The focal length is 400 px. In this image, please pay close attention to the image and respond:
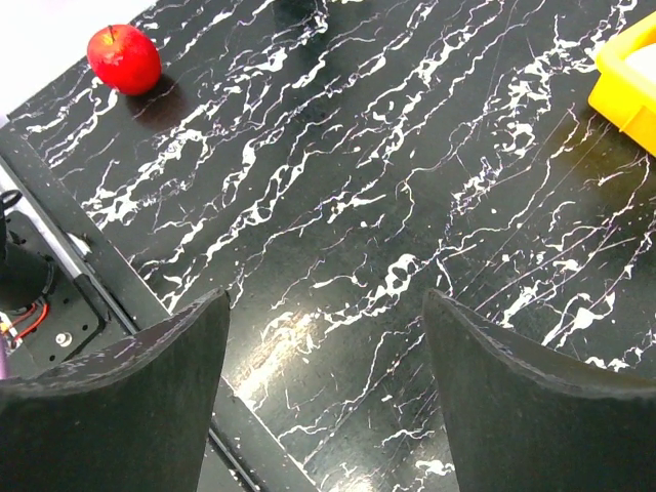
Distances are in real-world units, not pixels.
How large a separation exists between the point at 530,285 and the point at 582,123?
7.40 inches

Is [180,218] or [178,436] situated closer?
[178,436]

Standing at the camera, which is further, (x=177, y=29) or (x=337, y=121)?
(x=177, y=29)

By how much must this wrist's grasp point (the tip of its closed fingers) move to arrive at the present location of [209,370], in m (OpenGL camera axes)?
(-0.036, -0.018, 0.025)

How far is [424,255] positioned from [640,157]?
0.762ft

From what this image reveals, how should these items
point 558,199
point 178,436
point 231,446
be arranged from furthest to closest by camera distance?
point 558,199, point 231,446, point 178,436

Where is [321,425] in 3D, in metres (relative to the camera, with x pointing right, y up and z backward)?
(-0.009, -0.148, -0.338)

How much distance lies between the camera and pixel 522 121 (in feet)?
1.375

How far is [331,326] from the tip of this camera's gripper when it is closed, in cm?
22.4

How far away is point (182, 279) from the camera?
1.334 ft

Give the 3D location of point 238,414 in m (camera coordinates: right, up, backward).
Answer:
(-0.084, -0.146, -0.356)

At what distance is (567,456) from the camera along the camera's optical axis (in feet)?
0.206

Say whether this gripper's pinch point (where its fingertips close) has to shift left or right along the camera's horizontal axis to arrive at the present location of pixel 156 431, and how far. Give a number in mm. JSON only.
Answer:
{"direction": "left", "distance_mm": 37}

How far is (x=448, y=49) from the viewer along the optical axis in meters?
0.469

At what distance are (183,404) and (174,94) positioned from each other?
1.618 feet

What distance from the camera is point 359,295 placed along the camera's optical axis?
0.375 metres

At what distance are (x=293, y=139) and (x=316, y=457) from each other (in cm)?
32.1

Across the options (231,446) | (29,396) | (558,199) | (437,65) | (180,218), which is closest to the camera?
(29,396)

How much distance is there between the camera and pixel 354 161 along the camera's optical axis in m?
0.430

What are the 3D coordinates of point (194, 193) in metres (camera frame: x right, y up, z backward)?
(-0.153, 0.063, -0.444)

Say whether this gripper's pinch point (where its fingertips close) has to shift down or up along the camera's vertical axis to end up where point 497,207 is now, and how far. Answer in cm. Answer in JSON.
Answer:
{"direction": "up", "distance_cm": 6.1}

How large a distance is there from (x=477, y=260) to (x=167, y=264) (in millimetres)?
308

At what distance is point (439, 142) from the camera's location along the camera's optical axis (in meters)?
0.423

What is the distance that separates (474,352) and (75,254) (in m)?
0.472

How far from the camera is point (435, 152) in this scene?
0.420 m

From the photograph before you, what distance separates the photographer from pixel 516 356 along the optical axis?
8.6cm

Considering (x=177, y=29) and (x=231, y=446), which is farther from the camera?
(x=177, y=29)
